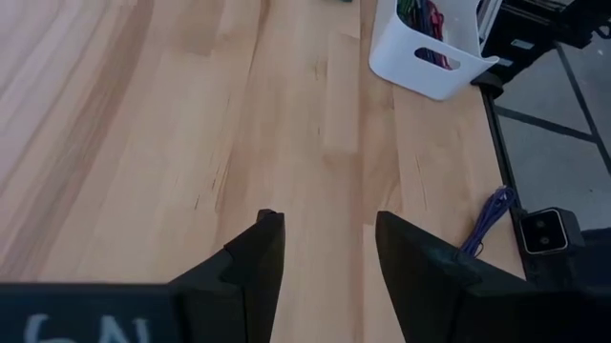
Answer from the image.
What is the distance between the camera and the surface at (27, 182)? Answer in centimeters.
Approximately 24.5 cm.

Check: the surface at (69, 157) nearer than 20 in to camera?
yes

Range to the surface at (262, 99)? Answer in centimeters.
Maybe 34.4 cm.

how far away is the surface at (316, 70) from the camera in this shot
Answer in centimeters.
I'd estimate 38.7 cm.

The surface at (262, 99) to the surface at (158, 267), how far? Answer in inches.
approx 7.8 in

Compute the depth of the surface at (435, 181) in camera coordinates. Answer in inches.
Roughly 14.3 in.

